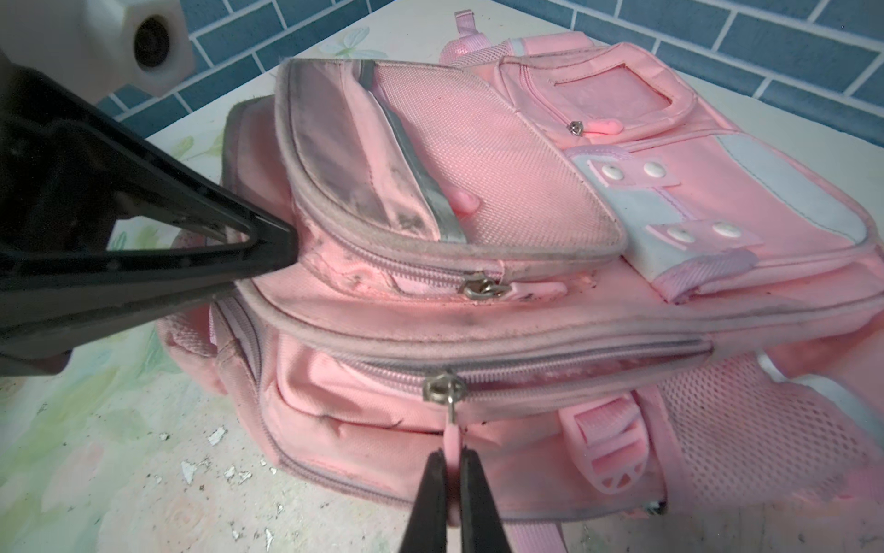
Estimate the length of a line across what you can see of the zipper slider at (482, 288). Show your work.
Actual size ~ 1.5 cm
Opposite edges: (464, 279), (498, 297)
Apparent size = sqrt((498 - 464)**2 + (297 - 279)**2) = 38 px
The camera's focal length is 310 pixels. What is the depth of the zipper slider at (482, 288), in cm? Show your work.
Distance from the camera = focal length * actual size / apparent size = 310 * 1.5 / 38 = 12.2 cm
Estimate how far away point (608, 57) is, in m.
0.272
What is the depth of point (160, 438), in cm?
22.8
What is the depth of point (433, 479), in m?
0.080
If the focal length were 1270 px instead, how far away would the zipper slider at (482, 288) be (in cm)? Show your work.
Distance from the camera = focal length * actual size / apparent size = 1270 * 1.5 / 38 = 50.1 cm
